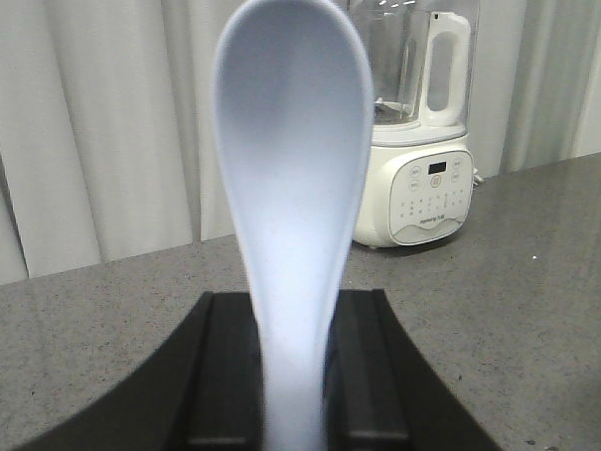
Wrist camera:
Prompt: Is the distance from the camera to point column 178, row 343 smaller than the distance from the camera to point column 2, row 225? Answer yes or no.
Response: Yes.

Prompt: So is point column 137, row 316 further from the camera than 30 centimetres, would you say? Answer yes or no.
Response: Yes.

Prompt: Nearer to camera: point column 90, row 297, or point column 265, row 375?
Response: point column 265, row 375

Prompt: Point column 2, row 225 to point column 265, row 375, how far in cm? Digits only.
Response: 64.4

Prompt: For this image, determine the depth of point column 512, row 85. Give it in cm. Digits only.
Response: 93.5

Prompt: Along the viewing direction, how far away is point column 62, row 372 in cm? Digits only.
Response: 51.1

